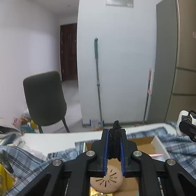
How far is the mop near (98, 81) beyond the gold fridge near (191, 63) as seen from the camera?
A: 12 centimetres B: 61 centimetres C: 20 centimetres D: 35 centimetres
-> B
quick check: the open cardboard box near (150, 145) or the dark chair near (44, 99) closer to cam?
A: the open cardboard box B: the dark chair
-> A
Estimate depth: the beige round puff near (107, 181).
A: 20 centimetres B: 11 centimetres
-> A
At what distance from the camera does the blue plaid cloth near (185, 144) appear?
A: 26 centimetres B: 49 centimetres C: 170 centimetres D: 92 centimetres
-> A
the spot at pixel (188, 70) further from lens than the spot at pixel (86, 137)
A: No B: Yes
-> B
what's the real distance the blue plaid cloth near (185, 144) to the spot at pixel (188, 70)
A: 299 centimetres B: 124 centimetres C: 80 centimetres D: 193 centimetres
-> C
